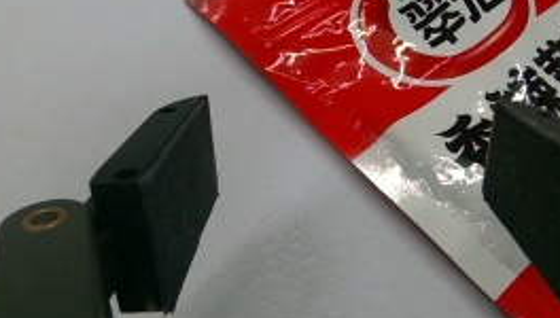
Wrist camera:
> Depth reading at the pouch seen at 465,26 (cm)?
17.4 centimetres
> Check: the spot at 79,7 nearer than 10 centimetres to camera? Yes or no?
no
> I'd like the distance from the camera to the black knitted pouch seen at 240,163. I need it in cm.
no black knitted pouch in this image
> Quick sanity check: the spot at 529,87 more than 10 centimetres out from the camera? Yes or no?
yes
